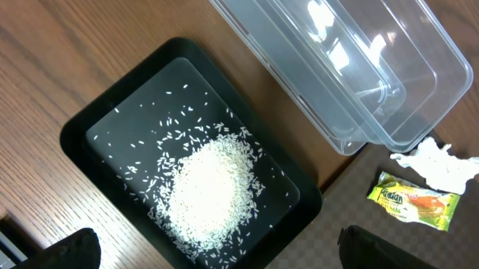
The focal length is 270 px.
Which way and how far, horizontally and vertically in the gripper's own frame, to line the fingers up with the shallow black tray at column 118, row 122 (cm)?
left by 12.1 centimetres, down by 4.4 centimetres

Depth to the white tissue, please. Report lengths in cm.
roughly 38.1 centimetres

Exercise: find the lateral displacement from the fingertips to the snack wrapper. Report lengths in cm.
right by 28.0 centimetres

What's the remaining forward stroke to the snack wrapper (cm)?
roughly 23.2 centimetres

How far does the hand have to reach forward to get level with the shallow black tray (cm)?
roughly 23.4 centimetres

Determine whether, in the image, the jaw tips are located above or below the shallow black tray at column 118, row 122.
below

